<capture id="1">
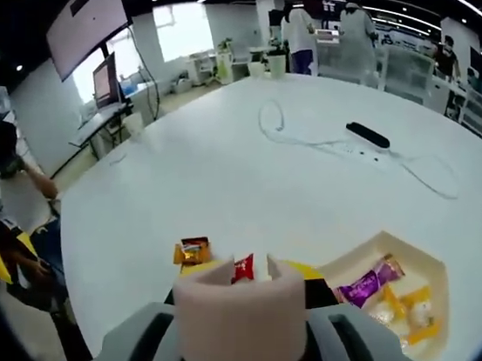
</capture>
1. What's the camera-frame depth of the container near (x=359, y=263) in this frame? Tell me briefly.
Roughly 16.5cm.
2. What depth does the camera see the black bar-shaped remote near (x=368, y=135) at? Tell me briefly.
Its depth is about 32.9cm.
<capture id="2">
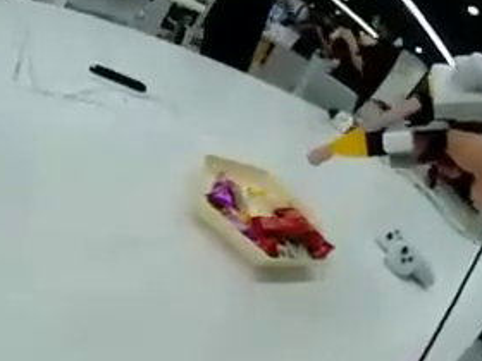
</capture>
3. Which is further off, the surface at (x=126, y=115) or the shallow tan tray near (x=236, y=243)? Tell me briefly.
The surface at (x=126, y=115) is the farther one.
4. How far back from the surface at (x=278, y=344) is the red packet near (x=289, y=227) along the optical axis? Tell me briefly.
Roughly 13.1cm farther from the camera.
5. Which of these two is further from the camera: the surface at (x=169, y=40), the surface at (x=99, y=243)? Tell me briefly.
My answer is the surface at (x=169, y=40).
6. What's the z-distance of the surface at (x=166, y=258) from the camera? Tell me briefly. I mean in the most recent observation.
I'd estimate 35.1cm.
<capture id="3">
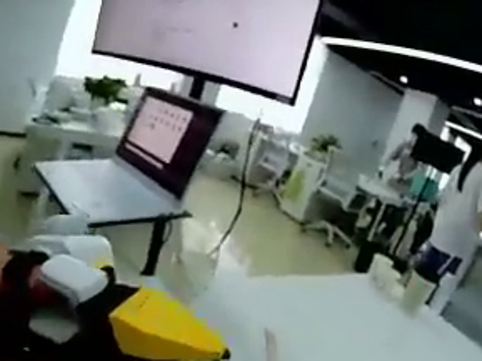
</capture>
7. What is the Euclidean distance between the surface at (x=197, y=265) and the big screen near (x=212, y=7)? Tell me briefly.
Roughly 52.9cm in a straight line.
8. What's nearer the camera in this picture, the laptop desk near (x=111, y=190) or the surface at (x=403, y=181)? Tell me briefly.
Going with the laptop desk near (x=111, y=190).
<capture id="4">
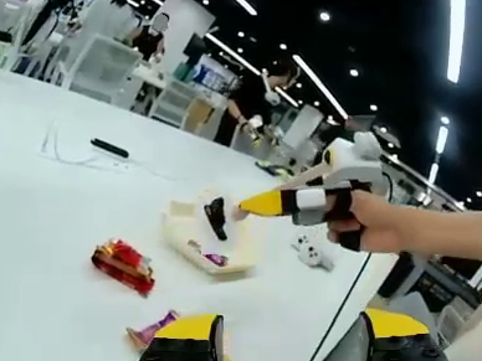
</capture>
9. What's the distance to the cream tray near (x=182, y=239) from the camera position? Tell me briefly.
The cream tray near (x=182, y=239) sits about 49.1cm away.
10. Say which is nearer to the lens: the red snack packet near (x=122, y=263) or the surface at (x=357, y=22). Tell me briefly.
The red snack packet near (x=122, y=263) is nearer.
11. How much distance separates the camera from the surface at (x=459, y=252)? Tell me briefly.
24.8cm.
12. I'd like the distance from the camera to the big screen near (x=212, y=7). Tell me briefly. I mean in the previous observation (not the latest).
Looks like 68.0cm.
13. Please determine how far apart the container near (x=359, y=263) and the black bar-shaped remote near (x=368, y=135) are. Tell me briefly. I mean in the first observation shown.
Roughly 29.5cm.
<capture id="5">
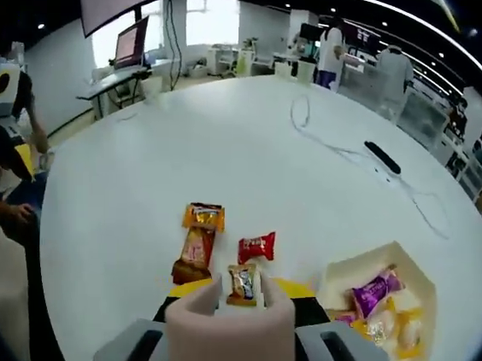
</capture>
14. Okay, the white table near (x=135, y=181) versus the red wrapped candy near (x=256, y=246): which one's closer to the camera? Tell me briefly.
The red wrapped candy, by the look of it.
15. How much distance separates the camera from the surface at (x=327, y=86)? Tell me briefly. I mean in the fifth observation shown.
It's about 164.2cm away.
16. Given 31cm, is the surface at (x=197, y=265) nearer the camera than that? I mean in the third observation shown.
no
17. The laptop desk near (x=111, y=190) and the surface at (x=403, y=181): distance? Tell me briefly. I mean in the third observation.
Close to 385.9cm.
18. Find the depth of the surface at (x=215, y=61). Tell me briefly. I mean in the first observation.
About 346.3cm from the camera.
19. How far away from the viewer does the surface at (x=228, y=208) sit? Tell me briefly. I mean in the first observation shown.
Maybe 27.8cm.
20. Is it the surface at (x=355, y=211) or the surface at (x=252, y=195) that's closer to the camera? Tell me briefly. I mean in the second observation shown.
That's the surface at (x=252, y=195).
